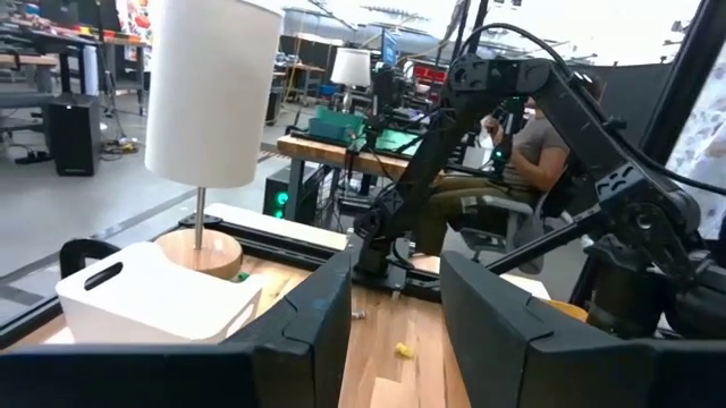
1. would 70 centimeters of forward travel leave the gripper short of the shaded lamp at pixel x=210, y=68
no
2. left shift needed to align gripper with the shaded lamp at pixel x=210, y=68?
yes
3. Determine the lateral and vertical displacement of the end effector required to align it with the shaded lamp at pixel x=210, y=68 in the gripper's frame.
20.6 centimeters left; 6.2 centimeters up
